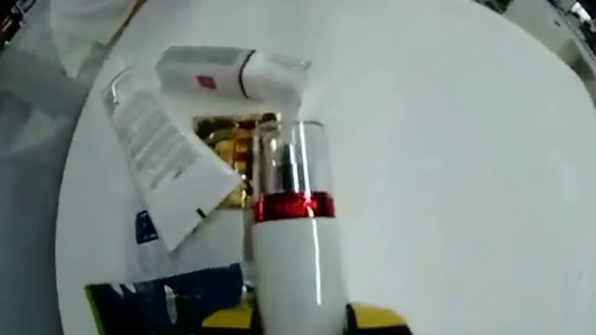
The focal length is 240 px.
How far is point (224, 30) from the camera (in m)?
0.174
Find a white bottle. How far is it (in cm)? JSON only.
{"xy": [302, 296], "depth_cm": 8.8}
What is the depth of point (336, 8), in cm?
18.4
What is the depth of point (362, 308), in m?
0.093
